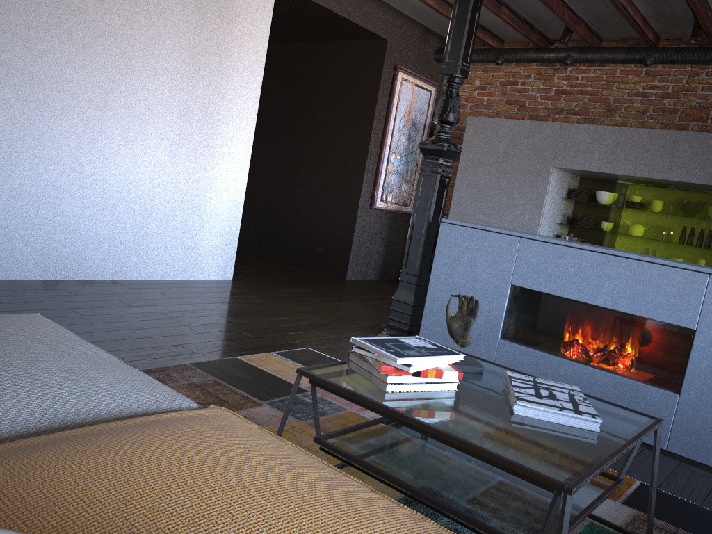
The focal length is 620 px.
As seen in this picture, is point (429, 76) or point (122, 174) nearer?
point (122, 174)

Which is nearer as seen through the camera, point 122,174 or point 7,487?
point 7,487

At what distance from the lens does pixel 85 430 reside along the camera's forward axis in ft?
3.72

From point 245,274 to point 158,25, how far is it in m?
2.23

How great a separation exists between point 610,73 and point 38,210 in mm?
5025

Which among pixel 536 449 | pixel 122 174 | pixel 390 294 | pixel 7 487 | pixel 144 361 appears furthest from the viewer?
pixel 390 294

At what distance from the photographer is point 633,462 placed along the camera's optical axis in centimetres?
257

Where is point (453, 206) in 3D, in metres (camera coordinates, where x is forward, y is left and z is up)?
(6.05, -0.96, 0.64)

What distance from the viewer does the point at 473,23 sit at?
3660mm

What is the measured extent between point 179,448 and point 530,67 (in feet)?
20.1

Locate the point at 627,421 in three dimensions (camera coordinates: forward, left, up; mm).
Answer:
(1723, -759, -419)

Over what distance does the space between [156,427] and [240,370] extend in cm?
168

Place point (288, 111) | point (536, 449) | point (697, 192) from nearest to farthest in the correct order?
1. point (536, 449)
2. point (697, 192)
3. point (288, 111)

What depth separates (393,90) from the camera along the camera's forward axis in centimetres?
623

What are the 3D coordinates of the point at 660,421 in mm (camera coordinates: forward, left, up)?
(1765, -873, -431)

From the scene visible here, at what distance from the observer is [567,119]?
6.06m

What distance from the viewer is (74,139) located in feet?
12.9

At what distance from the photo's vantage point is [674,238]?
5129mm

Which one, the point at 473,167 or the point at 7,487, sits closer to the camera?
the point at 7,487

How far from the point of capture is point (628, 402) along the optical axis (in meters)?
2.85

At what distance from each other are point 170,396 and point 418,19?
5.70 metres

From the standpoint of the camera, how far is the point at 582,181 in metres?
5.97

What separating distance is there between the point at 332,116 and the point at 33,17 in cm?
334
